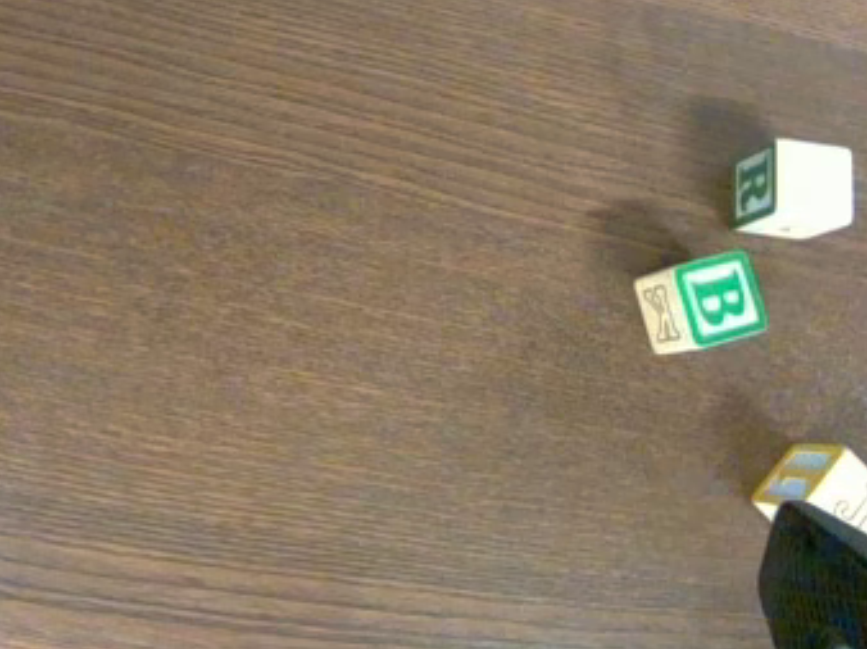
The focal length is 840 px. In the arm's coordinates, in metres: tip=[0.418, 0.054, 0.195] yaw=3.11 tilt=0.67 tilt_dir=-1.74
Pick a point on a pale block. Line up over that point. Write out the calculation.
Pale block: at (796, 178)
Spot straight below the gripper: (291, 476)
Error right in the image ≈ 0.183 m
Error up in the image ≈ 0.109 m
Image right, in the arm's axes = (cos(yaw), sin(yaw)) = (cos(3.11), sin(3.11)) = (-1.000, 0.032)
Image up, in the arm's axes = (-sin(yaw), cos(yaw)) = (-0.032, -1.000)
Move = error right × image right + error up × image up = 0.183 × (-1.000, 0.032) + 0.109 × (-0.032, -1.000) = (-0.186, -0.103) m
Target = tip + move = (0.418, 0.054) + (-0.186, -0.103) = (0.232, -0.049) m
Distance to move = √((-0.186)² + (-0.103)²) = 0.213 m
Lined up already (within 0.02 m)? 0.213 ≥ 0.02, so no
